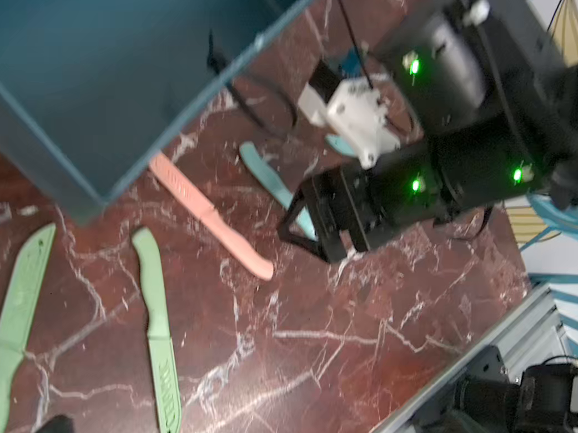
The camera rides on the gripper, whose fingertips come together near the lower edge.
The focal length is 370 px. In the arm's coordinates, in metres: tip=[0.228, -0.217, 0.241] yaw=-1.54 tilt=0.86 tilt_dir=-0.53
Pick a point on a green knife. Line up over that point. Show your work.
Green knife: at (152, 280)
Spot straight below the gripper: (96, 350)
Offset right in the picture ≈ 0.038 m
Offset up in the picture ≈ 0.051 m
Picture right, in the arm's axes = (cos(yaw), sin(yaw)) = (cos(-1.54), sin(-1.54)) = (0.031, -1.000)
Picture up, in the arm's axes = (-sin(yaw), cos(yaw)) = (1.000, 0.031)
Move = offset right × picture right + offset up × picture up = 0.038 × (0.031, -1.000) + 0.051 × (1.000, 0.031) = (0.052, -0.036) m
New position = tip + move = (0.228, -0.217) + (0.052, -0.036) = (0.280, -0.253) m
Distance to move = √(0.052² + (-0.036)²) = 0.063 m
Lined up to begin with (within 0.02 m)? 0.063 ≥ 0.02, so no
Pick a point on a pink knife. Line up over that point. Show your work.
Pink knife: at (181, 187)
Spot straight below the gripper: (96, 350)
Offset right in the picture ≈ 0.061 m
Offset up in the picture ≈ 0.131 m
Picture right, in the arm's axes = (cos(yaw), sin(yaw)) = (cos(-1.54), sin(-1.54)) = (0.031, -1.000)
Picture up, in the arm's axes = (-sin(yaw), cos(yaw)) = (1.000, 0.031)
Move = offset right × picture right + offset up × picture up = 0.061 × (0.031, -1.000) + 0.131 × (1.000, 0.031) = (0.133, -0.057) m
New position = tip + move = (0.228, -0.217) + (0.133, -0.057) = (0.361, -0.274) m
Distance to move = √(0.133² + (-0.057)²) = 0.145 m
Lined up to begin with (within 0.02 m)? 0.145 ≥ 0.02, so no
